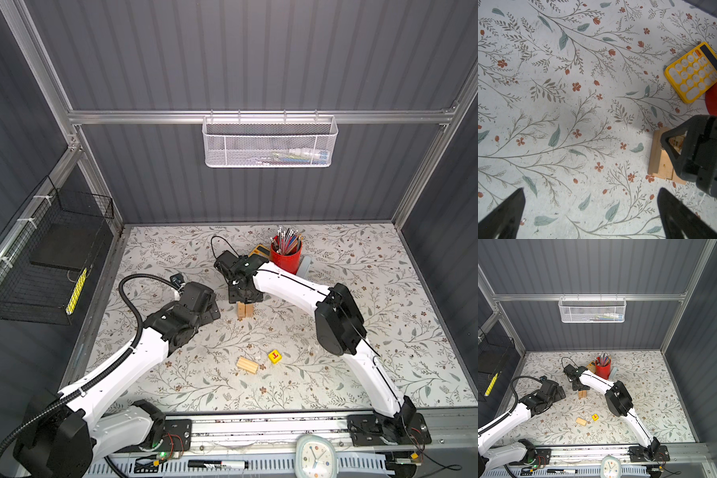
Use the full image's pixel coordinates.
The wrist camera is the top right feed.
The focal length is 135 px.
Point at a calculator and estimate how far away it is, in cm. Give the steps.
Pixel: (695, 72)
Edge pixels: (683, 55), (707, 89)
Size in pixels = √((707 − 683)² + (89 − 55)²) = 42 px
Real size ≈ 8.6 cm
Depth = focal length × real size ÷ size in pixels = 135 × 8.6 ÷ 42 = 27.6 cm
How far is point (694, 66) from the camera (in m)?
0.293
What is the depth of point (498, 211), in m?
0.071
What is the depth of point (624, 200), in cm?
21.8
